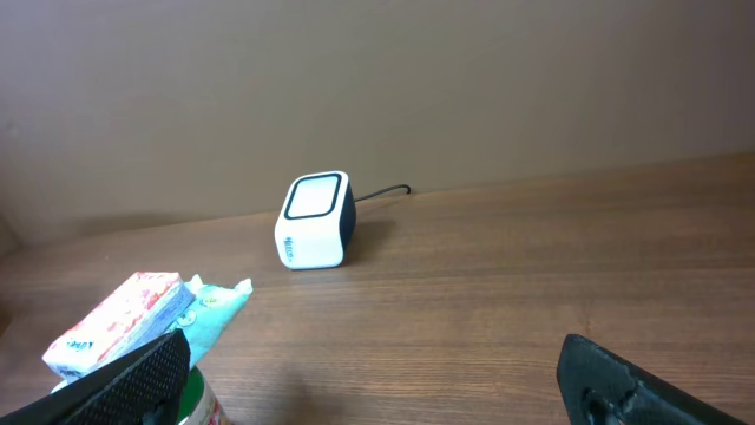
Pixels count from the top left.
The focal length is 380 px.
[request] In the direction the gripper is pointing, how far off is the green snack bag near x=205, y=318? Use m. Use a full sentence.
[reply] Projected onto the approach axis, the distance from the fingertips to the green snack bag near x=205, y=318 comes to 0.133 m.
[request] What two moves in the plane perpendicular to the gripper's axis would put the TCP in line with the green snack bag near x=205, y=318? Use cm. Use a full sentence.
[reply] Move the gripper 11.5 cm to the left and 10.2 cm down.
